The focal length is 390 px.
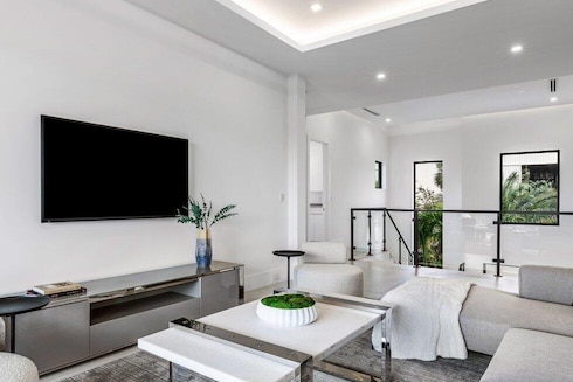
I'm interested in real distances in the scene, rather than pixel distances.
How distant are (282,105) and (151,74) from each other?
6.94 feet

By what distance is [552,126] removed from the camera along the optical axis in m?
8.45

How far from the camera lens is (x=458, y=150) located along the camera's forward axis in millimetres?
9919

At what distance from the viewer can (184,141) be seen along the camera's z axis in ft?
12.6

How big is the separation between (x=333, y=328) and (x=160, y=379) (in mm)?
1193

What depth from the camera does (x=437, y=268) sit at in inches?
250

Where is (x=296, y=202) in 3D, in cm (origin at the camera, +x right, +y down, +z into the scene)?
(12, 16, 527)

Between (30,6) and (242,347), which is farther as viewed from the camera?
(30,6)

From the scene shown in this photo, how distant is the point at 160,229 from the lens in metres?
3.65

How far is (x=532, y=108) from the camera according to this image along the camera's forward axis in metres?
8.45

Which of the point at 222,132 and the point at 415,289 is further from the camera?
the point at 222,132

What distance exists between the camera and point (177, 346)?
1.81m

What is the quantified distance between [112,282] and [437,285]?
259 cm

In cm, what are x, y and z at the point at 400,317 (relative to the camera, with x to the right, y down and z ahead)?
(82, 92, 282)

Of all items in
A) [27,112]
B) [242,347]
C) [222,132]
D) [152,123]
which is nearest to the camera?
[242,347]

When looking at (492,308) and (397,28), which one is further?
(397,28)

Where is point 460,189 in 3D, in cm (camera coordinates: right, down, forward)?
(419, -2, 966)

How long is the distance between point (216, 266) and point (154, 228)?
2.29ft

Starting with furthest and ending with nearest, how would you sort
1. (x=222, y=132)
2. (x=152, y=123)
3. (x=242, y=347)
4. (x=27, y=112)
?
1. (x=222, y=132)
2. (x=152, y=123)
3. (x=27, y=112)
4. (x=242, y=347)

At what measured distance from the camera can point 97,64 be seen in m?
3.14

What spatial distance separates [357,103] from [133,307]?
500 cm

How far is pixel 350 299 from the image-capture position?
2.64 metres

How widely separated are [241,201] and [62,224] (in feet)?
6.80
